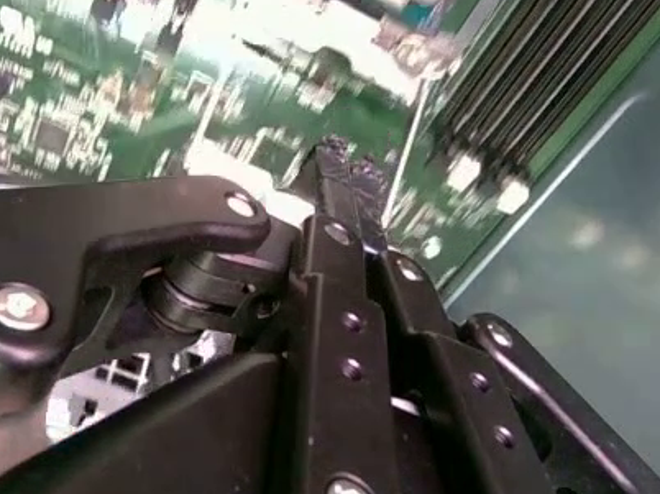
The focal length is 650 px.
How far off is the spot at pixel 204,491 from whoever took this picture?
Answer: 2.5 in.
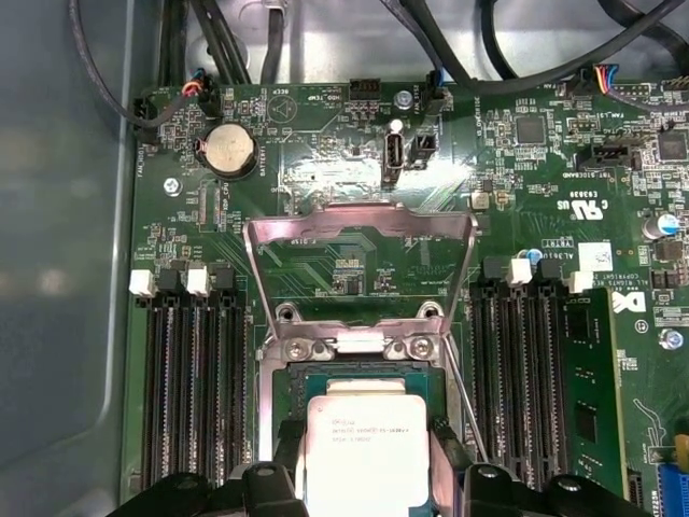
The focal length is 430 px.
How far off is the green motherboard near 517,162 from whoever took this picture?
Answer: 6.8 in.
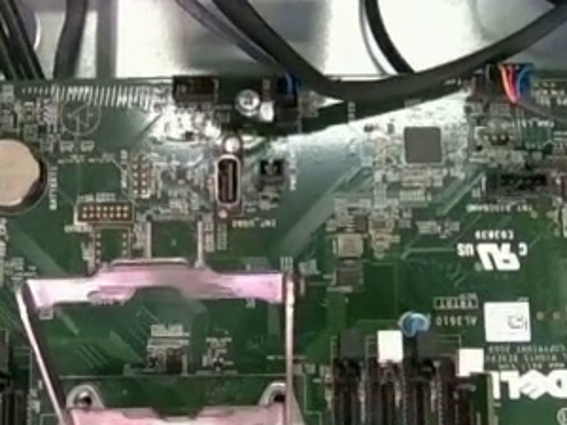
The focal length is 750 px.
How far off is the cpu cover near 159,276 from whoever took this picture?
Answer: 8.5 in.
